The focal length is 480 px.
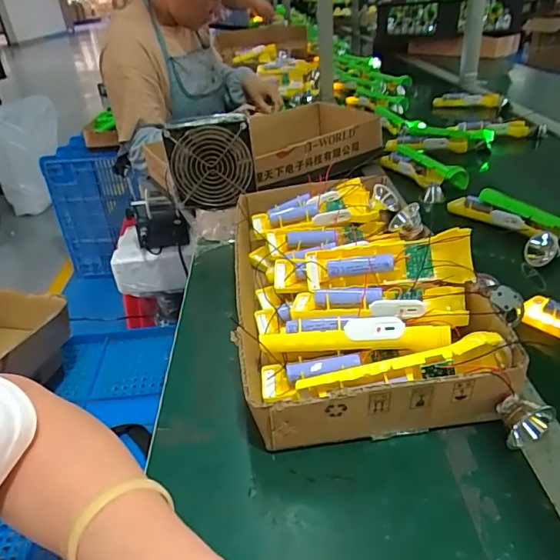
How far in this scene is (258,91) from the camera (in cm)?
127.5

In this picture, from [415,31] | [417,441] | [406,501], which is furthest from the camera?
[415,31]

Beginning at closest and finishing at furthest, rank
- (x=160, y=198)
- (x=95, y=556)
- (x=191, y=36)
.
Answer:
(x=95, y=556), (x=160, y=198), (x=191, y=36)

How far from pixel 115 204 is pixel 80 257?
1.046 feet

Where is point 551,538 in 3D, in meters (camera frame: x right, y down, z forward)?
(0.179, 0.170, 0.317)

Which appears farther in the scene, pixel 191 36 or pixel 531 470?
pixel 191 36

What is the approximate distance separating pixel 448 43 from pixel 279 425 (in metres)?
2.159

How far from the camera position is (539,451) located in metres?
0.374

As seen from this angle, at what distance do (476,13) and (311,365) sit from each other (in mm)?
1311

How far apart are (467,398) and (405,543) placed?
0.117 metres

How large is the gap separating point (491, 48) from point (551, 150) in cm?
108.8

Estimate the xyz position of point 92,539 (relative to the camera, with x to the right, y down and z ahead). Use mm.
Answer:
(-101, 140, 260)

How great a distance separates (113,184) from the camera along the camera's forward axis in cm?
180.4

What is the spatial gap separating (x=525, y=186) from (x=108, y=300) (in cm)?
165.4

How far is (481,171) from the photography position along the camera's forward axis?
102.1cm

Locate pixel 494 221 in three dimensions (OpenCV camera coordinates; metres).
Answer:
(0.307, -0.083, 0.691)

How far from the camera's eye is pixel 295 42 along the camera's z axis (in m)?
2.303

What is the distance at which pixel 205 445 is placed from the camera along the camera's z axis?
16.14 inches

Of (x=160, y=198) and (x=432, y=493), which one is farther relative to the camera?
(x=160, y=198)

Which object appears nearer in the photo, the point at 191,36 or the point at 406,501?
the point at 406,501

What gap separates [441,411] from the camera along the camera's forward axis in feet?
1.251

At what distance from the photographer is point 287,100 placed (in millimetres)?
1487

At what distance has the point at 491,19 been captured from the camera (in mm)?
1925
